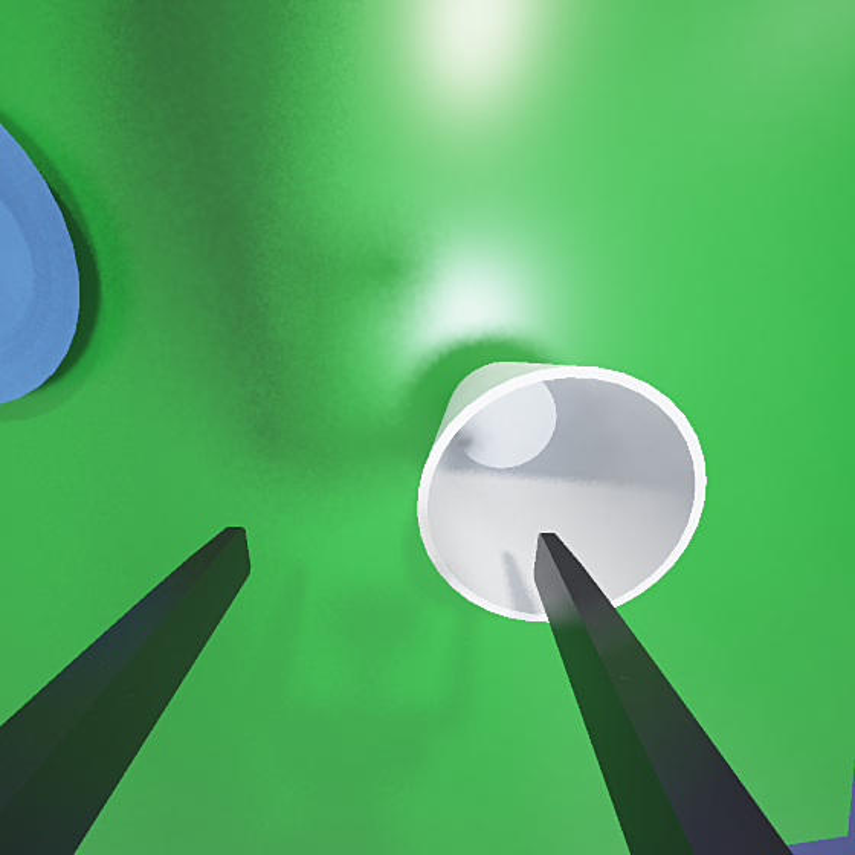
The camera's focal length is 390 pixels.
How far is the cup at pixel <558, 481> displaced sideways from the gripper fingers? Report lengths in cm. Something like 7.3 centimeters to the right.
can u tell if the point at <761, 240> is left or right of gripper Right for the point at <761, 240>.
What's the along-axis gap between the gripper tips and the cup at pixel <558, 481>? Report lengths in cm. 7.2 centimeters more.
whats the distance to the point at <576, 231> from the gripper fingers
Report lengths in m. I estimate 0.165 meters.
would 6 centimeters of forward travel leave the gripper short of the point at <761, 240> yes
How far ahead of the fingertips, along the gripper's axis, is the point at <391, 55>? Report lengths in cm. Looks like 10.5 centimeters.
